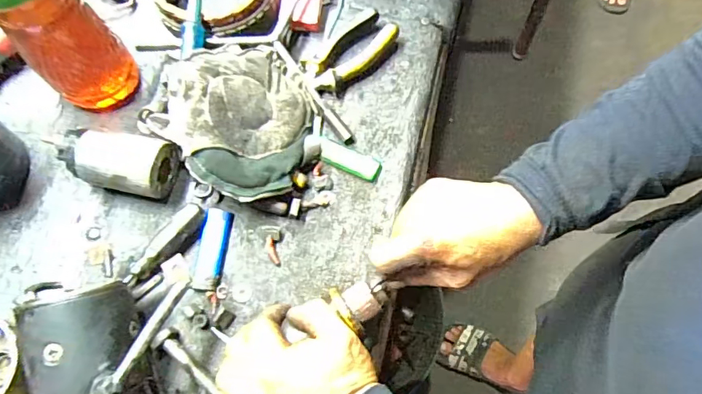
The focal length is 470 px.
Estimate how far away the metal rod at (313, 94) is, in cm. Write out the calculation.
Endpoints: (272, 42), (352, 144)
Real span ≈ 13.5 cm
Span in pixels = √((352 - 272)² + (144 - 42)²) = 130 px
Distance = focal length × real span / span in pixels = 470 × 13.5 / 130 = 48.8 cm
